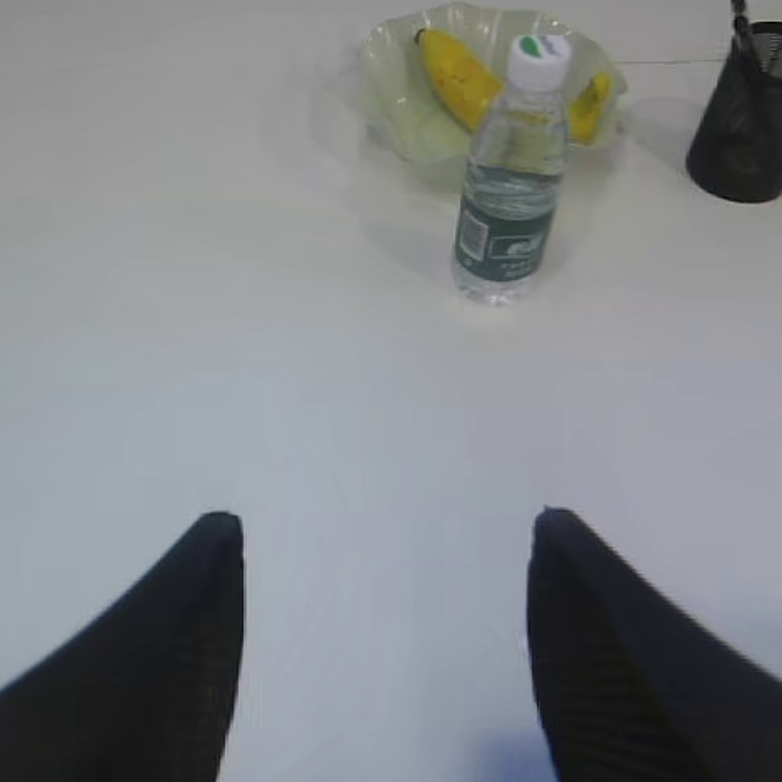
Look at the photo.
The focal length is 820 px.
Query: Is the gripper going to be short of the bottle @ (516, 164) even after moving 900 millimeters in the direction it points? (yes/no)
Result: no
Query: left or right for the bottle @ (516, 164)
Result: right
Query: Where does the bottle @ (516, 164) lie vertically with respect to the gripper's line of approach, according to the wrist camera? (in mm)
Result: 6 up
